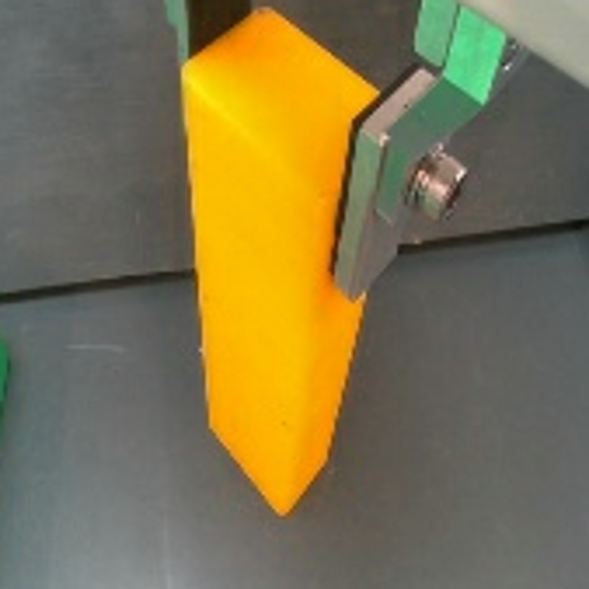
- lens-to-upright block near column 277, row 263 distance: 14.2 cm.
- proximity winner pixel column 409, row 587 vs pixel column 36, row 322: Pixel column 409, row 587.
- which nearer pixel column 514, row 311 vs pixel column 155, row 451: Pixel column 155, row 451.
- straight-line distance pixel column 179, row 182 to pixel column 514, row 311: 18.4 cm.
- pixel column 245, row 475 depth estimate: 24.7 cm.
- range to pixel column 67, row 381: 26.0 cm.
